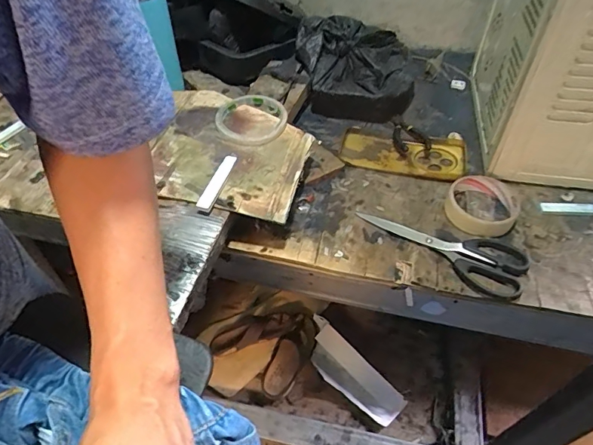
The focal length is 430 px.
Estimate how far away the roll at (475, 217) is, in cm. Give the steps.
Edges: (443, 206), (520, 206)
True span across the line of sight ≈ 9.0 cm
Apparent span = 520 - 443 = 77 px
Depth = focal length × true span / apparent span = 430 × 9.0 / 77 = 50.3 cm
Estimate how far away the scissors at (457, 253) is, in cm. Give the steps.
Edges: (356, 215), (530, 265)
True span across the line of sight ≈ 20.5 cm
Apparent span = √((530 - 356)² + (265 - 215)²) = 181 px
Depth = focal length × true span / apparent span = 430 × 20.5 / 181 = 48.7 cm
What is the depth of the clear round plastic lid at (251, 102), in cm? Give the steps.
Edges: (214, 119), (287, 119)
True span across the line of sight ≈ 9.1 cm
Apparent span = 287 - 214 = 73 px
Depth = focal length × true span / apparent span = 430 × 9.1 / 73 = 53.6 cm
